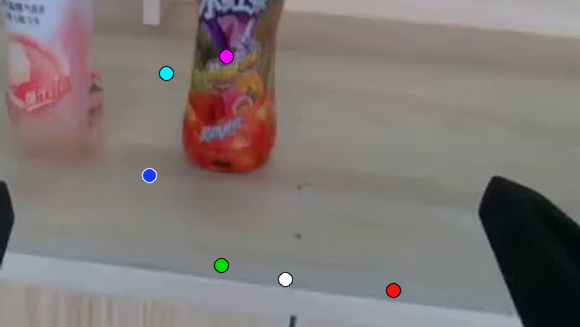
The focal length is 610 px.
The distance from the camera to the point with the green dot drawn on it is 34.8 centimetres.
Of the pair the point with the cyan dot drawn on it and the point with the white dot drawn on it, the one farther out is the point with the cyan dot drawn on it.
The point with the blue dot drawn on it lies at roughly 41.5 centimetres from the camera.
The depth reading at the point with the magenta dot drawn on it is 36.5 centimetres.
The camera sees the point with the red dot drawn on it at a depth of 34.6 centimetres.
